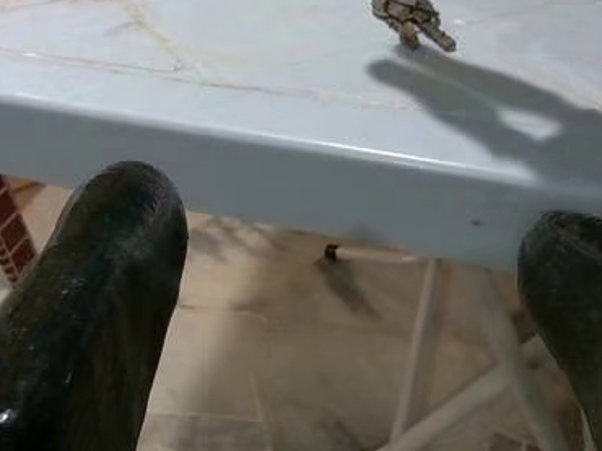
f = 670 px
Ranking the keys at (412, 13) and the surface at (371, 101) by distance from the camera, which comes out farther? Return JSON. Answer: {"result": "keys at (412, 13)"}
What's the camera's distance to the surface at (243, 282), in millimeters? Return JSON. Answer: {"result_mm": 1109}
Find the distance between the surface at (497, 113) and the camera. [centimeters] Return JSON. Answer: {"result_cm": 22.8}
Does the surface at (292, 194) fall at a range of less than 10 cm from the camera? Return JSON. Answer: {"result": false}
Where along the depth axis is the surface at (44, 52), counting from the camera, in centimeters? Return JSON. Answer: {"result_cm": 27.9}
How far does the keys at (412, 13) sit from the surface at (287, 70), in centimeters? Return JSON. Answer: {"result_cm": 6.8}
